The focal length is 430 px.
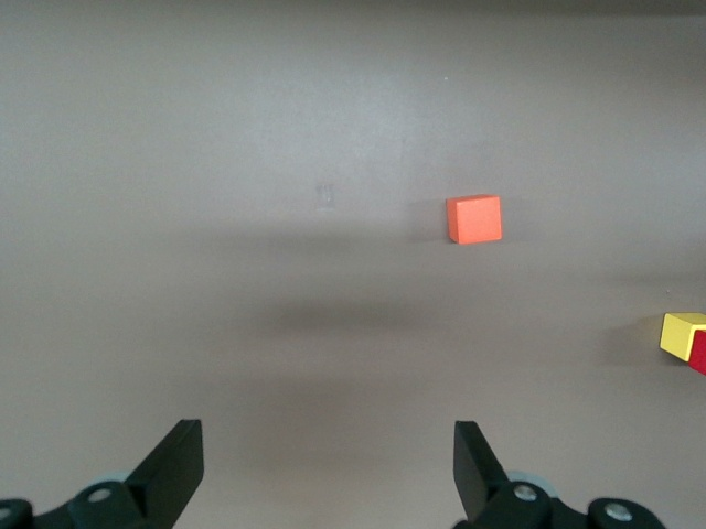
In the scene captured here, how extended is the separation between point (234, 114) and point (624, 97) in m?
0.47

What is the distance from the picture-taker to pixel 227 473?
1.967ft

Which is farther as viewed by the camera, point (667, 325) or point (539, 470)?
point (539, 470)

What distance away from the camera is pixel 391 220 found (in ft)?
1.75

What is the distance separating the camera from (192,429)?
0.15 meters

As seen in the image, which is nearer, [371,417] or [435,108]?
[435,108]

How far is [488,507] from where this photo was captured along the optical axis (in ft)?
0.34

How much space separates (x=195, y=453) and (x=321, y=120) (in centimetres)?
43.3

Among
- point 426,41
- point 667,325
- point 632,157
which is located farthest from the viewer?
point 667,325

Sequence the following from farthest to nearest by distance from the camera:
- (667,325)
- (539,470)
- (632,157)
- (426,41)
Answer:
(539,470) > (667,325) > (632,157) > (426,41)

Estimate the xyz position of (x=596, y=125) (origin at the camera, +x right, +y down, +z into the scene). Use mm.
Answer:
(292, -176, 516)

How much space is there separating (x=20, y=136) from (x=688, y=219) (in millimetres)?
828

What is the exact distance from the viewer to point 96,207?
0.52 meters

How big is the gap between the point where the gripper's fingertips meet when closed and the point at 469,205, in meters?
0.38

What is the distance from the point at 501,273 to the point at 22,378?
2.116 ft

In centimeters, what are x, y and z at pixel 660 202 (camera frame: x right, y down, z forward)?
(38.5, -8.5, 53.7)

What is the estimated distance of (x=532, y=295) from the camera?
0.56 meters

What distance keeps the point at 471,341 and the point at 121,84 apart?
1.745ft

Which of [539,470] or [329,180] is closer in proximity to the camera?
[329,180]

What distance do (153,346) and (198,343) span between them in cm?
5.8

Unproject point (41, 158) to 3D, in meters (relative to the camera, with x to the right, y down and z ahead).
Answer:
(-0.376, -0.133, 0.505)

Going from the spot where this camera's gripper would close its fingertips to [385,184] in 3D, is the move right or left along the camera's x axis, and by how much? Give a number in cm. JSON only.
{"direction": "right", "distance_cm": 4.6}

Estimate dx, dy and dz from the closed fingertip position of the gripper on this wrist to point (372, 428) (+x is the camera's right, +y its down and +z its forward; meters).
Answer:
(0.032, 0.158, 0.427)

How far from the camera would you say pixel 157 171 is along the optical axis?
51.2 centimetres

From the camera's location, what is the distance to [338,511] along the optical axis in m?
0.62

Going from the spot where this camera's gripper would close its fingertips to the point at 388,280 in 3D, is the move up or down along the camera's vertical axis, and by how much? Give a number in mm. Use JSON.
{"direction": "up", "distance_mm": 48}

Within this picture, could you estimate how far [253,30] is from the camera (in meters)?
0.48
